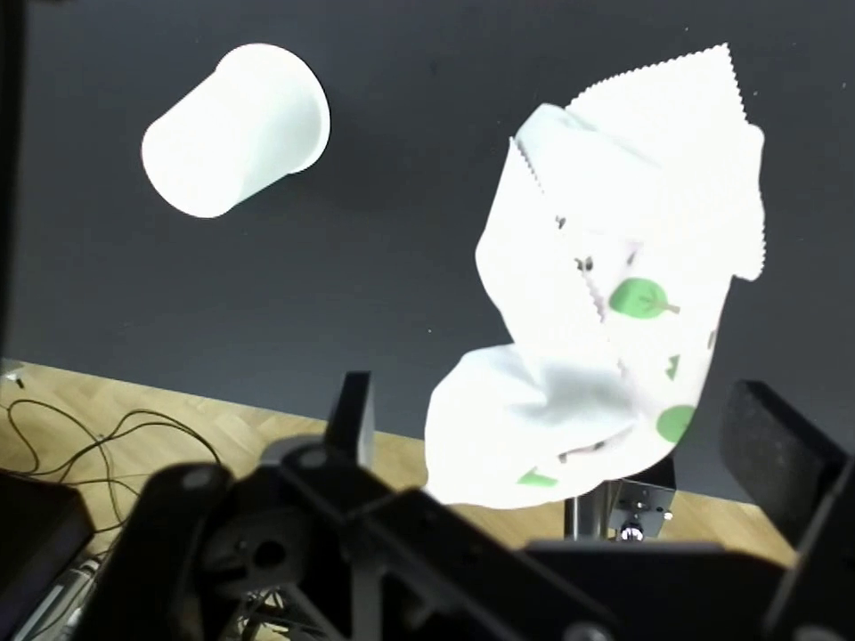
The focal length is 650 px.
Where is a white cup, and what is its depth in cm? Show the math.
Position in the image: (241, 134)
Edges: (205, 78), (264, 186)
Apparent size = √((264 − 205)² + (186 − 78)²) = 123 px
Real size ≈ 7.5 cm
Depth = focal length × real size ÷ apparent size = 650 × 7.5 ÷ 123 = 39.6 cm
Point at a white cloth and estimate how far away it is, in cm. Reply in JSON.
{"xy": [622, 237], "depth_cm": 19.5}
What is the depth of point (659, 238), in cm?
18.9
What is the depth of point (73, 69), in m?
0.478
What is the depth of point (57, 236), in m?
0.577
